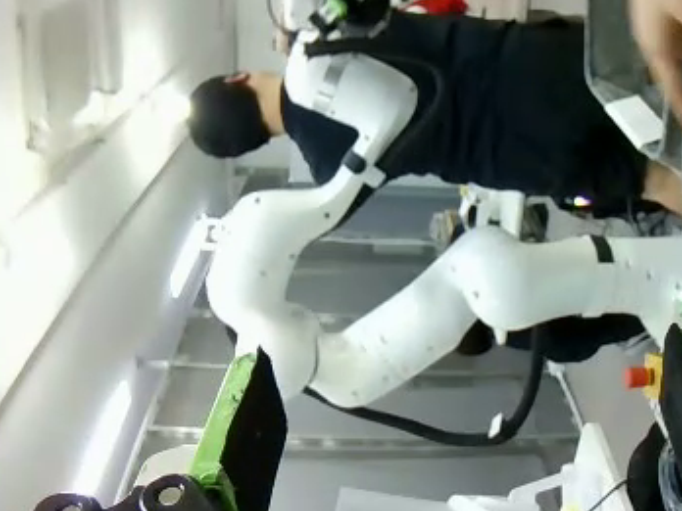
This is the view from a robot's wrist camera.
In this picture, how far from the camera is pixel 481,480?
Estimated at 3672 mm.

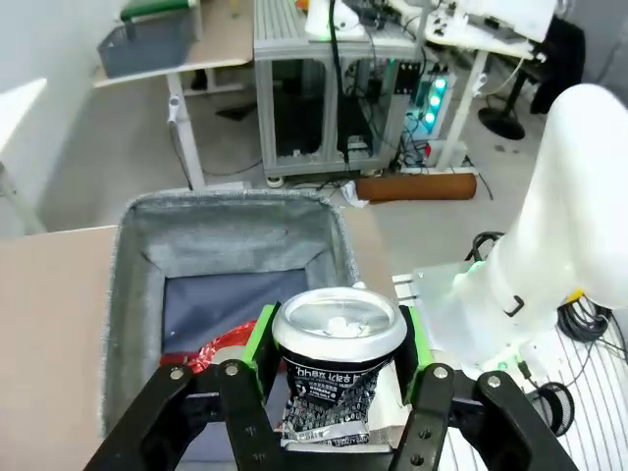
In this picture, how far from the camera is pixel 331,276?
Estimated at 386 mm.

